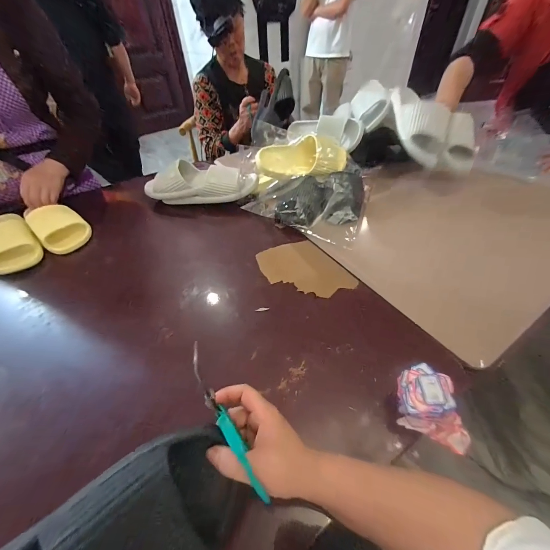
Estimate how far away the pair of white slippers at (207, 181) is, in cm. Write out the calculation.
Opposite edges: (145, 184), (257, 183)
Physical size parallel to the image plane ~ 30.2 cm
Size in pixels = sqrt((257 - 145)**2 + (184 - 183)**2) = 112 px
Focal length ~ 260 px
Depth = focal length * physical size / size in pixels = 260 * 30.2 / 112 = 70.1 cm
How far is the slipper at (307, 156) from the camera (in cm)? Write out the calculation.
Opposite edges: (255, 161), (346, 151)
Physical size parallel to the image plane ~ 24.0 cm
Size in pixels = sqrt((346 - 255)**2 + (161 - 151)**2) = 92 px
Depth = focal length * physical size / size in pixels = 260 * 24.0 / 92 = 67.8 cm
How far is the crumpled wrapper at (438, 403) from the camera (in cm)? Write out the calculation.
Opposite edges: (403, 371), (464, 454)
Physical size parallel to the image plane ~ 13.1 cm
Size in pixels = sqrt((464 - 403)**2 + (454 - 371)**2) = 103 px
Depth = focal length * physical size / size in pixels = 260 * 13.1 / 103 = 33.1 cm
